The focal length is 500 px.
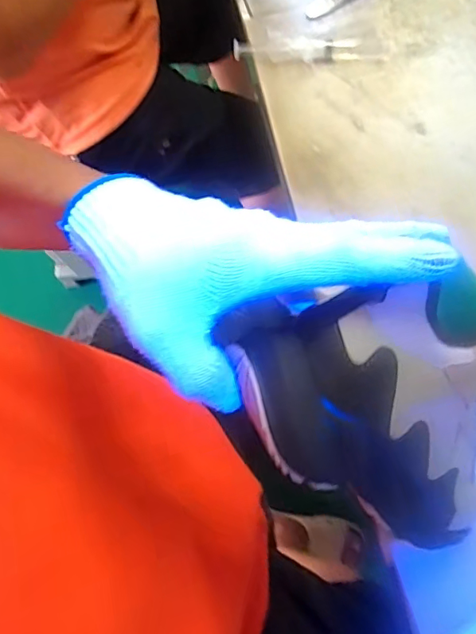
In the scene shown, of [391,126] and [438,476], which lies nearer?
[438,476]

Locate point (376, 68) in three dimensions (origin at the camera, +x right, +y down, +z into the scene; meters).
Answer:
(0.163, -0.292, 0.543)

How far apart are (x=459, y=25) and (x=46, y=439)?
611mm

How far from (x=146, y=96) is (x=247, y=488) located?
0.602m

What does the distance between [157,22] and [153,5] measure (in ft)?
0.084

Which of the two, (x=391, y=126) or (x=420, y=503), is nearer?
(x=420, y=503)

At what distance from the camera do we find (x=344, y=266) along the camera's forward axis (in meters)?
0.231

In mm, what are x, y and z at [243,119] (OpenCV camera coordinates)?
(9, -317, 766)

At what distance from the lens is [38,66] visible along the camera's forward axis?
647 mm

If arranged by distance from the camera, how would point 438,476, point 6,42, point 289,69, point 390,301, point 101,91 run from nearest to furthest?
point 390,301 → point 438,476 → point 6,42 → point 289,69 → point 101,91

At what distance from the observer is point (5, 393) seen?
0.296 meters

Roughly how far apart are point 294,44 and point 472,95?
0.210 metres

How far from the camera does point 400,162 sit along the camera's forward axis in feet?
1.678

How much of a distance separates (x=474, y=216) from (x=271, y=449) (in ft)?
1.179

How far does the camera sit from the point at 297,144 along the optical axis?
52.9cm

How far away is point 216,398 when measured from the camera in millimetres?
270

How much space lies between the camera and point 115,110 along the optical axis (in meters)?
0.731

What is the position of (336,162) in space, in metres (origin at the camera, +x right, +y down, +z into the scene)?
(0.108, -0.170, 0.523)

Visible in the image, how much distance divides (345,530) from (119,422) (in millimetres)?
831

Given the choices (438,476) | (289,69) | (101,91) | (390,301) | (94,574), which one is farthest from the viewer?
(101,91)

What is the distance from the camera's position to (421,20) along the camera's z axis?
55.7 centimetres

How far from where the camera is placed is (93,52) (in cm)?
67.5

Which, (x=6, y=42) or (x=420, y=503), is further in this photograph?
(x=6, y=42)
